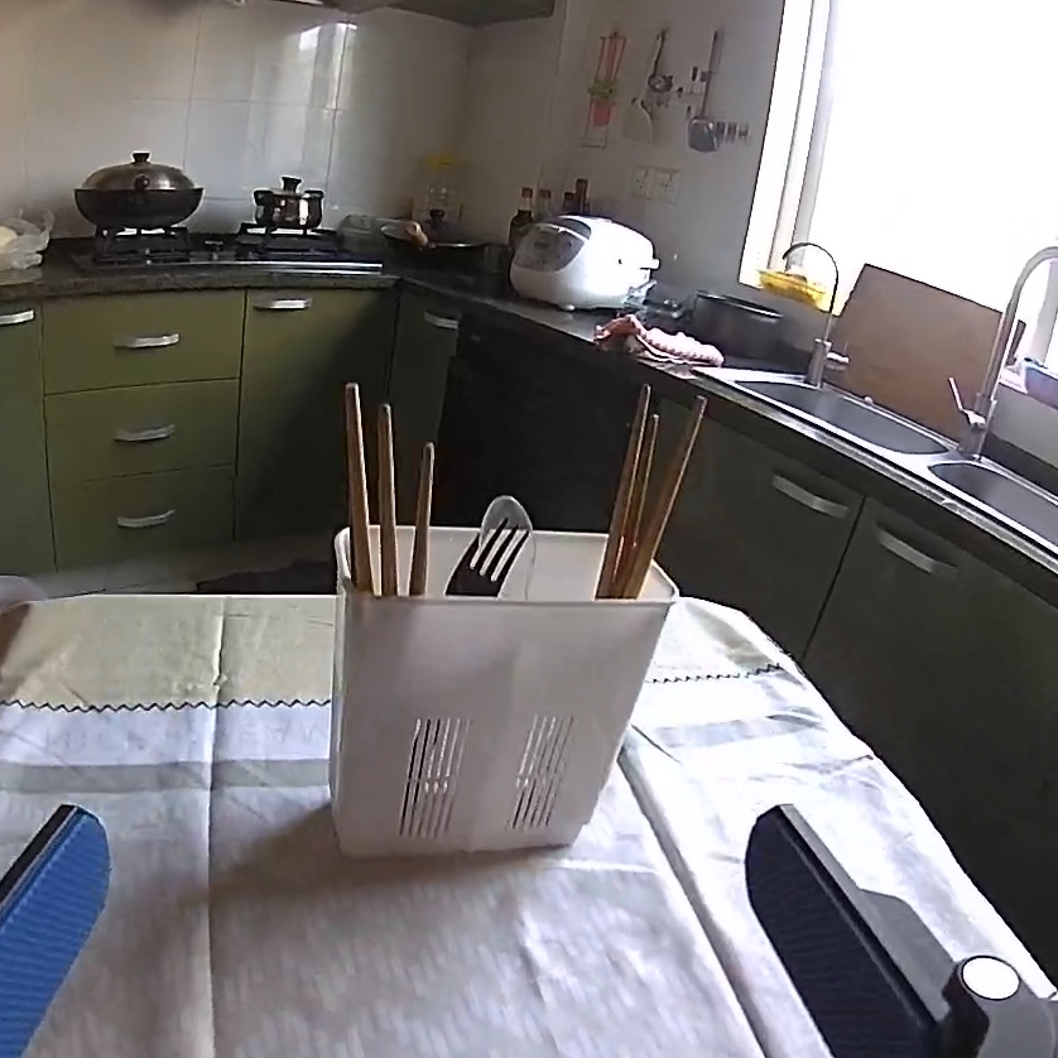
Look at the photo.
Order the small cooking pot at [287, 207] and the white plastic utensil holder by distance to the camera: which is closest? the white plastic utensil holder
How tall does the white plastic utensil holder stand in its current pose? 15.3 cm
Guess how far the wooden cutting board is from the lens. 126.1 cm
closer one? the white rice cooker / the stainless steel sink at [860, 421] the stainless steel sink
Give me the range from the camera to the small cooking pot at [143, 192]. 152.9 cm
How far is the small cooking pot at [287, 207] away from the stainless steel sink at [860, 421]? 147.3 cm
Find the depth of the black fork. 34.6 cm
